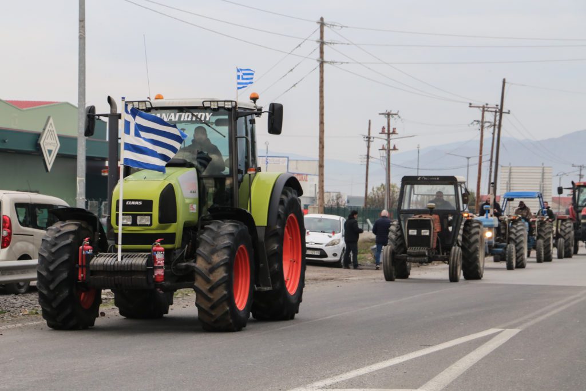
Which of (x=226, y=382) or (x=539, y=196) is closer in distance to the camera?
(x=226, y=382)

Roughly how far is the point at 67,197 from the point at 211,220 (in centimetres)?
4175

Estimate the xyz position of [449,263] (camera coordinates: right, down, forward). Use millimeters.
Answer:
(3602, 1567, 21234)

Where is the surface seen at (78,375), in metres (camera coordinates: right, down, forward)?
(-1.77, 1.48, 7.59)

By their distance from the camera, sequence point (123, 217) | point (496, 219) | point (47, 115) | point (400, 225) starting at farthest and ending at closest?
point (47, 115) > point (496, 219) > point (400, 225) > point (123, 217)

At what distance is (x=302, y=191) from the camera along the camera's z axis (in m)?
13.3

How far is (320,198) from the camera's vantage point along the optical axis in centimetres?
4012

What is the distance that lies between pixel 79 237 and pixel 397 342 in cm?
381

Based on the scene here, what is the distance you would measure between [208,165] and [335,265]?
17503 millimetres

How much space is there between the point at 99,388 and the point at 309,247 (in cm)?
2080

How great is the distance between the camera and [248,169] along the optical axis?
1197 cm

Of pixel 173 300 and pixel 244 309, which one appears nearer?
pixel 244 309

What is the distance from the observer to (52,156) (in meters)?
21.1

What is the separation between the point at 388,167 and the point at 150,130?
5788 cm

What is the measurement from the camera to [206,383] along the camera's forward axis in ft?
23.9

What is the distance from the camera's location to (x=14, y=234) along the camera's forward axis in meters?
16.4

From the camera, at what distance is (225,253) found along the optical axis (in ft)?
33.8

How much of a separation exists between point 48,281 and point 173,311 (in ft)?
12.2

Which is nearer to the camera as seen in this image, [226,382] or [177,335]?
[226,382]

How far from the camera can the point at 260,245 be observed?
37.9 feet

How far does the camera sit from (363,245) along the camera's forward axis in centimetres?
4525

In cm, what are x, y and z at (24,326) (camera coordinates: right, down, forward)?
(-336, 163, 1156)

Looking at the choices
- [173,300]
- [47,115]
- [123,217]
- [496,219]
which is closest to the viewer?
[123,217]
